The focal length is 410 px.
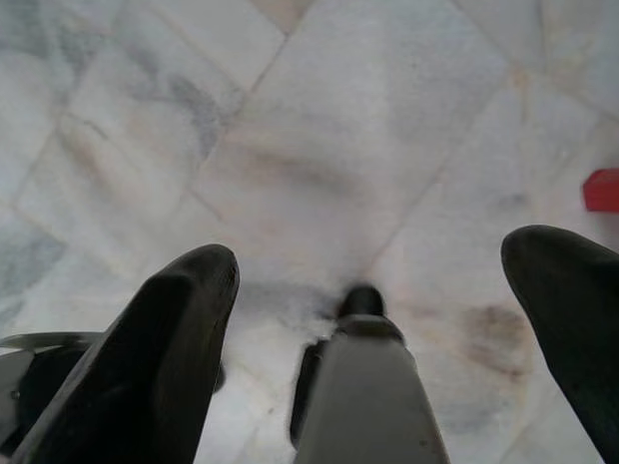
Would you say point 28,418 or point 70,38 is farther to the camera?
point 70,38

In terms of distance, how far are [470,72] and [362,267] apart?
1.144ft

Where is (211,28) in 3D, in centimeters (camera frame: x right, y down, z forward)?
(-16.5, -34.1, 66.8)

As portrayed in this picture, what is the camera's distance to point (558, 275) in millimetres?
80

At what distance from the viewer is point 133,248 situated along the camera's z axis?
69.3cm

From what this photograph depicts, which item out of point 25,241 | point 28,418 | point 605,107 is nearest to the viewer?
point 28,418

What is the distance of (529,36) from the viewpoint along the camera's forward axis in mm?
613

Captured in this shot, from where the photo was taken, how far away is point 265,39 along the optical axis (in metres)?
0.657

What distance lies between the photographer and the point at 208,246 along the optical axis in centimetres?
10.1

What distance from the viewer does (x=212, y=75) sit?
670mm

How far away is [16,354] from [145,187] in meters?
0.397

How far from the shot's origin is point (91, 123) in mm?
698

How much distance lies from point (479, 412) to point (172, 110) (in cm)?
70.2

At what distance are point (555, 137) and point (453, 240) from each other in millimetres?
219

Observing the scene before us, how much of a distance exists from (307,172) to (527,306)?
22.69 inches

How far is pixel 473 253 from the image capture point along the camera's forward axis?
0.628 metres

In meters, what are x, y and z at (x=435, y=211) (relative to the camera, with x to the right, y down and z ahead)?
(0.198, -0.033, 0.633)

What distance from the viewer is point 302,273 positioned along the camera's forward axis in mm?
659

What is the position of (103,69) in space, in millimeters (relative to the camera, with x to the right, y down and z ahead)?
(-359, -283, 693)

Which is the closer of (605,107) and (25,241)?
(605,107)

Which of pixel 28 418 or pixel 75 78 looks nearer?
pixel 28 418

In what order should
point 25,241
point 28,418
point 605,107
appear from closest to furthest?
1. point 28,418
2. point 605,107
3. point 25,241

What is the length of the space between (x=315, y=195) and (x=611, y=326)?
23.43 inches
